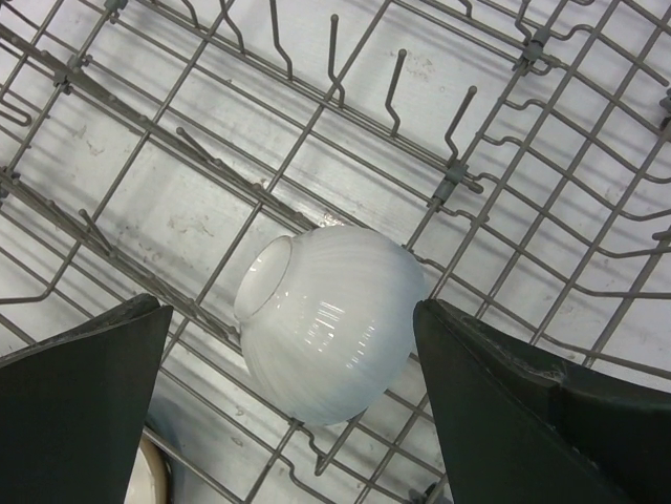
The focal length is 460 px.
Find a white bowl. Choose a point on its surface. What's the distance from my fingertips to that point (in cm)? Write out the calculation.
Where the fingertips would meet: pixel (288, 307), depth ≈ 14.9 cm
White bowl: pixel (329, 293), depth ≈ 22.7 cm
Ahead = object depth − fingertip depth = 22.7 − 14.9 = 7.8 cm
Right of the fingertips ≈ 1.9 cm
Down from the fingertips ≈ 0.3 cm
Distance = √(ahead² + right² + down²) = √(7.8² + 1.9² + 0.3²) = 8.0 cm
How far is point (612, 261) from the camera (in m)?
0.328
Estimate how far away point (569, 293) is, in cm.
33.4
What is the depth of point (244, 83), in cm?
38.5
